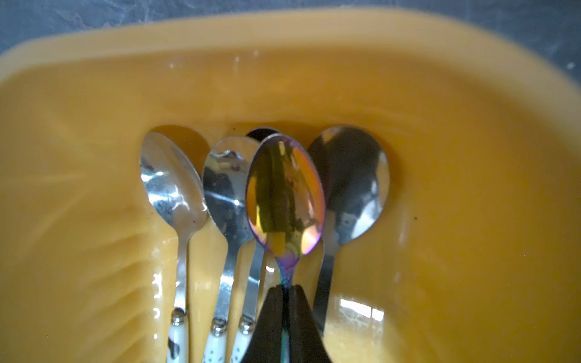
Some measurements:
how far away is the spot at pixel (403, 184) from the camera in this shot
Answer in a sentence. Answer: The spot at pixel (403, 184) appears at a camera distance of 3.4 inches.
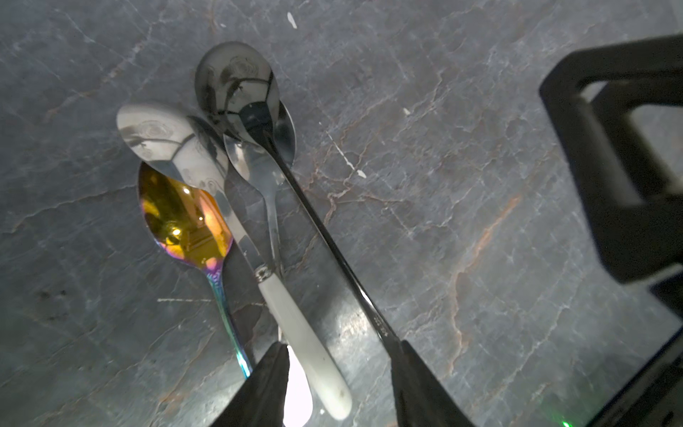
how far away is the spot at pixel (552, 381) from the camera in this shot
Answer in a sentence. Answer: The spot at pixel (552, 381) appears at a camera distance of 6.8 inches.
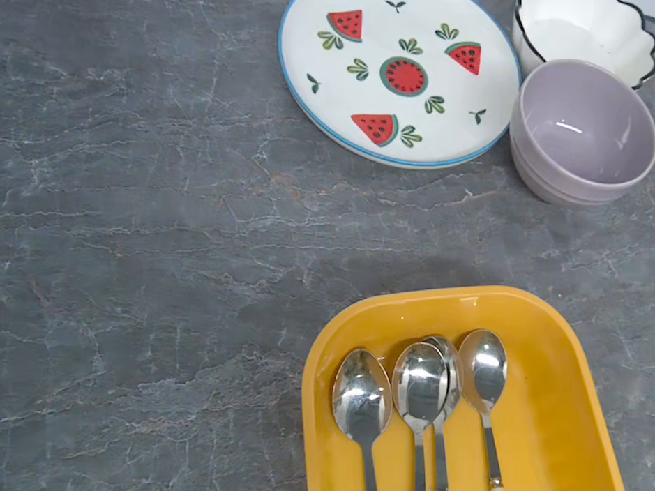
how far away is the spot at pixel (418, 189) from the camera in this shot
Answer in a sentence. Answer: The spot at pixel (418, 189) appears at a camera distance of 14.8 inches.
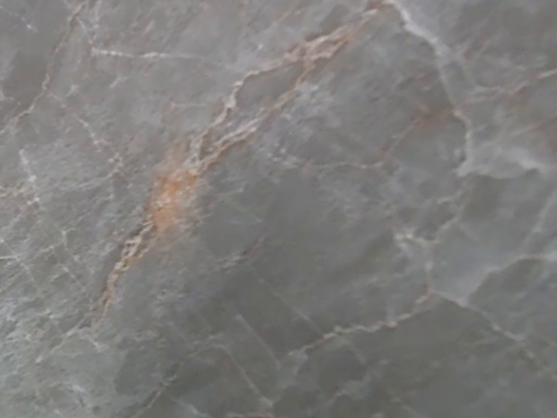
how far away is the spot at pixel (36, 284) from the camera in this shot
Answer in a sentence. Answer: The spot at pixel (36, 284) appears at a camera distance of 5.3 inches.
